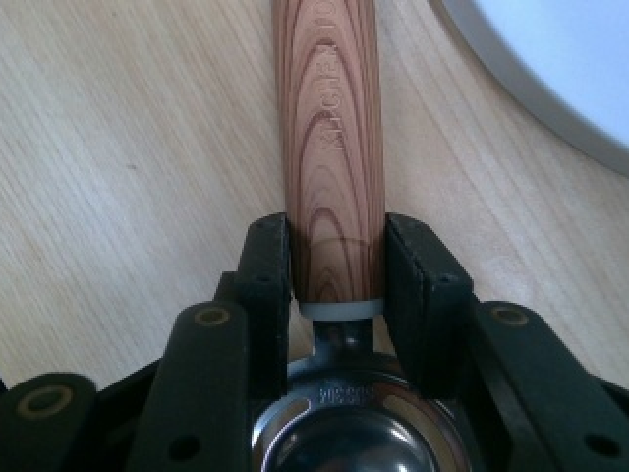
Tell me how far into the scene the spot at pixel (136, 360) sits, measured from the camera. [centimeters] 12
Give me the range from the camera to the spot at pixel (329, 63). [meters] 0.08
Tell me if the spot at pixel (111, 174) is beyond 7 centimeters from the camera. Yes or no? yes
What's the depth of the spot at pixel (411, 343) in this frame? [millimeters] 77
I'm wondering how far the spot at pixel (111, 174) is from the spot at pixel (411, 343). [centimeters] 9
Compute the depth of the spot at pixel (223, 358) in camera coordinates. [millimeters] 61
